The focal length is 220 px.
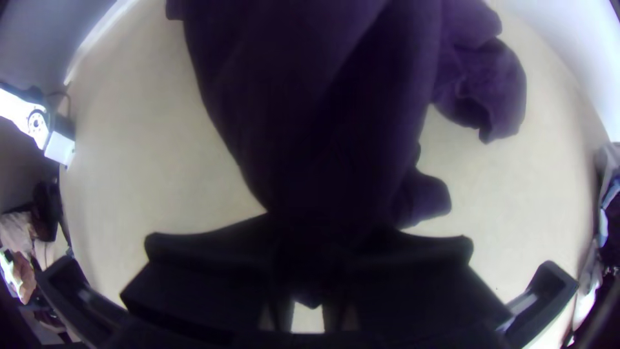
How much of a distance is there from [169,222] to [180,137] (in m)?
0.08

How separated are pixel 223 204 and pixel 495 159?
8.77 inches

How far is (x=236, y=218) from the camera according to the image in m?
0.15

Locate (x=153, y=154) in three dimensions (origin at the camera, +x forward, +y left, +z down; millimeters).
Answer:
(179, 155, 6)

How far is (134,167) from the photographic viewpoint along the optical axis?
0.585 feet

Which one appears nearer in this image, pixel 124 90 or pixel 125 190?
pixel 125 190

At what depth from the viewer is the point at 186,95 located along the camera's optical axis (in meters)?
0.20

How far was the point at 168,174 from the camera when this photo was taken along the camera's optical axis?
0.17m

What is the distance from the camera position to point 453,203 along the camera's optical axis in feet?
0.44

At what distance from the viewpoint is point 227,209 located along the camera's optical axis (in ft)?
0.50

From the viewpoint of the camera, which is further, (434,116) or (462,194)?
(434,116)

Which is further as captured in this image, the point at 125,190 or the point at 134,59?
the point at 134,59

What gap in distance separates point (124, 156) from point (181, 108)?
0.09 m

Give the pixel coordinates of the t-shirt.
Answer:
(310,116)

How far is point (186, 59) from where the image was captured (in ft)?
0.70

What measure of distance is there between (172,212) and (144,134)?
0.316ft

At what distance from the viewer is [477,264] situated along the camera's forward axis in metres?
0.12

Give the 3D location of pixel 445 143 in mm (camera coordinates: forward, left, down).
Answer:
(149, -104, -4)
